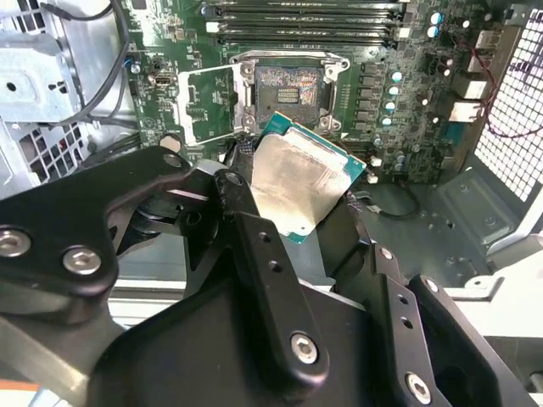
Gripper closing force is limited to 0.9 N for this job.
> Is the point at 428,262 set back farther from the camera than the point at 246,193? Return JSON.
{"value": true}
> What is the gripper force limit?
0.9 N
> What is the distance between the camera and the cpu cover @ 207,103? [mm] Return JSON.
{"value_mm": 310}
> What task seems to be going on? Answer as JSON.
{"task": "installing or removing a CPU on a motherboard"}
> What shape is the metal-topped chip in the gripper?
Roughly rectangular
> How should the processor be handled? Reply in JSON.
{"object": "processor", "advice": "Hold it gently by its edges and avoid touching the contacts underneath"}
